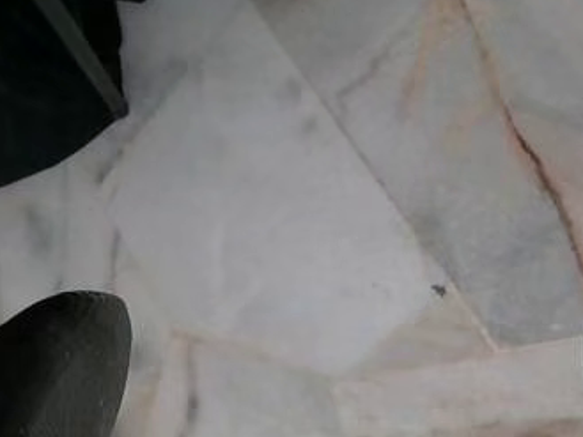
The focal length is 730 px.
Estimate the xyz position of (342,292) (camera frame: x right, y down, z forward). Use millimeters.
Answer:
(55, 79, 762)

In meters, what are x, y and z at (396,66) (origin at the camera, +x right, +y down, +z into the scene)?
(0.107, -0.156, 0.742)

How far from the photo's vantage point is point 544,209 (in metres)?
0.660

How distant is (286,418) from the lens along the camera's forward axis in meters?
0.797

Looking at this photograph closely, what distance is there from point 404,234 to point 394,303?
0.236 feet

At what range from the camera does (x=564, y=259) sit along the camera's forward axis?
650mm

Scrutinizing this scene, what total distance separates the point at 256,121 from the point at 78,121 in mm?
243

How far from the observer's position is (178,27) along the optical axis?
89.1 cm

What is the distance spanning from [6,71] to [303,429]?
1.697 feet

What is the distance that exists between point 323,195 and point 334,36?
0.172m

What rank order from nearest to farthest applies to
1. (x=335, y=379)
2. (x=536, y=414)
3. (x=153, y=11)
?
1. (x=536, y=414)
2. (x=335, y=379)
3. (x=153, y=11)

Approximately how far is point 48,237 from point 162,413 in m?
0.298

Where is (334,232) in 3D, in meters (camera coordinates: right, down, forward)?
(0.046, 0.015, 0.769)

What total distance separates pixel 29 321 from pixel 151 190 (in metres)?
0.838

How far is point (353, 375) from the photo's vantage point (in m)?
0.754

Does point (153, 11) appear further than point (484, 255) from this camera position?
Yes

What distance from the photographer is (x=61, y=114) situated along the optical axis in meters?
0.891

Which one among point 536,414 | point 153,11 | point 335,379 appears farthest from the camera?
point 153,11

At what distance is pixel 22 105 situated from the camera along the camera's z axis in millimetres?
844

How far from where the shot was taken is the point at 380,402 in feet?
2.415

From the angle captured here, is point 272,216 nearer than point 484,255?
No

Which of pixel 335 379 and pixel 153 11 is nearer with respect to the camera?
pixel 335 379

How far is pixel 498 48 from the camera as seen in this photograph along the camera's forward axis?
0.691m
